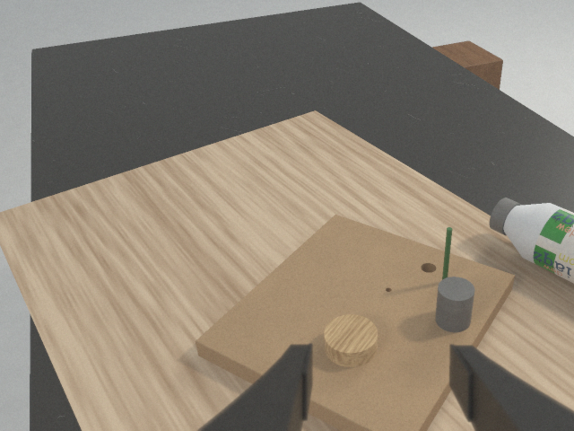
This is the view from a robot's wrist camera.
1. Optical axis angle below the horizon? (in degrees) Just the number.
34
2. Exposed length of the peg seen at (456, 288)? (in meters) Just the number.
0.03
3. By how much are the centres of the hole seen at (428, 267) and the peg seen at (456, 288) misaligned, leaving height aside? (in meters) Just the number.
0.06
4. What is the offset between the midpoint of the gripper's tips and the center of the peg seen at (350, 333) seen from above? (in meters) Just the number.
0.19
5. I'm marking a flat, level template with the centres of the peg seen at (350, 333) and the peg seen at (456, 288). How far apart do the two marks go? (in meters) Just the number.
0.08
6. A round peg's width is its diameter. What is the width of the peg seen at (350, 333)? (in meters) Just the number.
0.04
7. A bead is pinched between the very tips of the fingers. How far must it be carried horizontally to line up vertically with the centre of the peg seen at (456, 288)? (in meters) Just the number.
0.23
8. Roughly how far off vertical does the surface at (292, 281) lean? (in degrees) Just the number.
90
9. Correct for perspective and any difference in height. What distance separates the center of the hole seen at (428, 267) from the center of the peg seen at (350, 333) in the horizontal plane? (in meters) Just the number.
0.11
